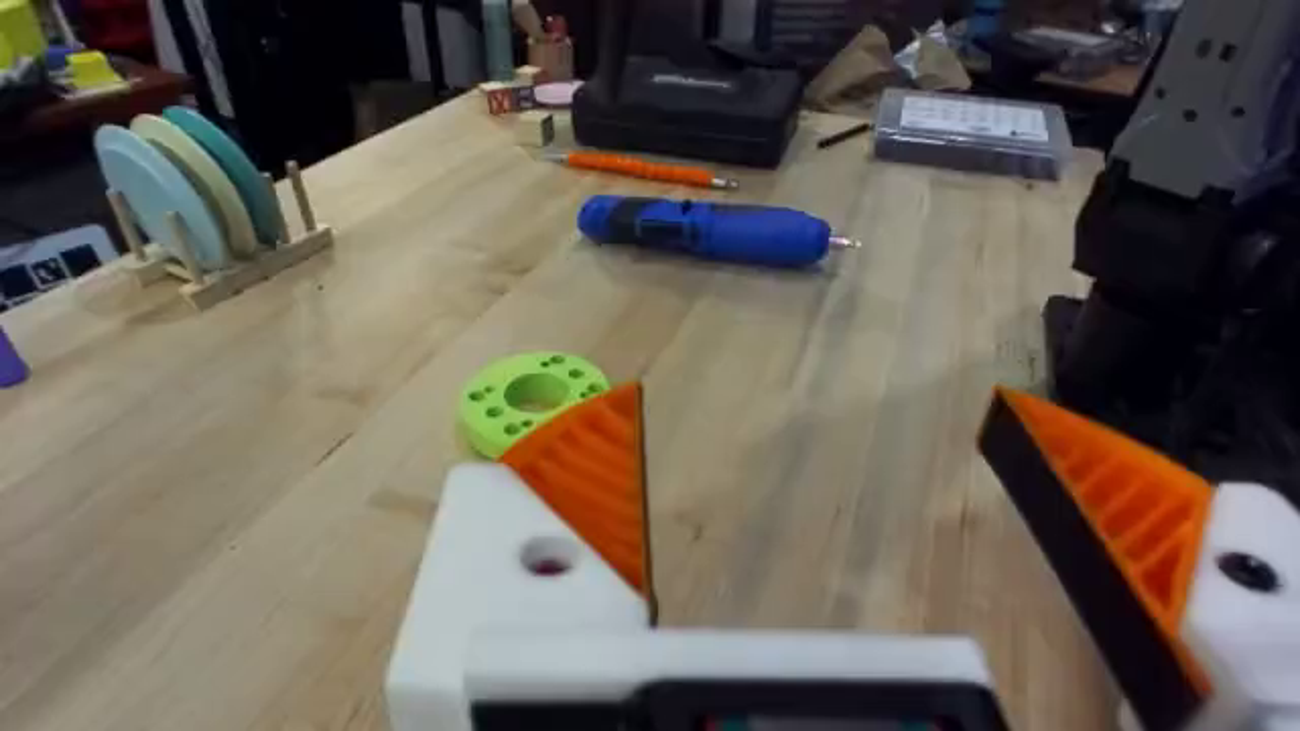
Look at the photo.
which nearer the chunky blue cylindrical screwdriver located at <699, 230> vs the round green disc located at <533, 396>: The round green disc.
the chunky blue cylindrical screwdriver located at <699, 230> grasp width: 4.3 centimeters.
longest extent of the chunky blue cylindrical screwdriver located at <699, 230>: 22.9 centimeters.
